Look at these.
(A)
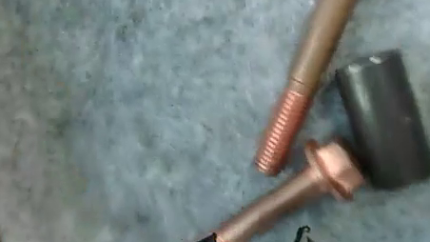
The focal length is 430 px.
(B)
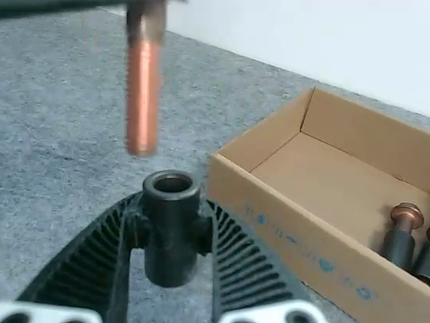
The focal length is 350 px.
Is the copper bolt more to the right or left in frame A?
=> right
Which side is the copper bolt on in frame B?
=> left
